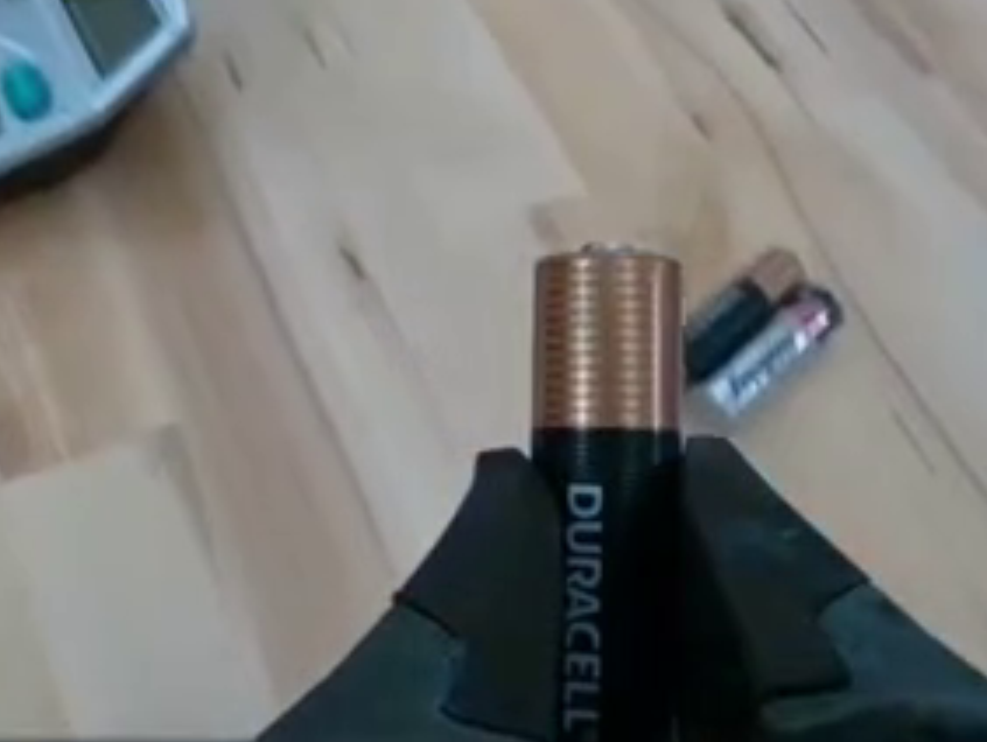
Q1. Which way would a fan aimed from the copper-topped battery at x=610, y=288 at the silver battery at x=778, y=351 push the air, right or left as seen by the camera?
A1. Right.

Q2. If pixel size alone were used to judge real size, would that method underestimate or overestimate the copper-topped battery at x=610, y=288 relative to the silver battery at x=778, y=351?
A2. Overestimate.

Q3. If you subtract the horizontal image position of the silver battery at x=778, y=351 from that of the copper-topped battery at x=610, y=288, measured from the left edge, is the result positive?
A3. No.

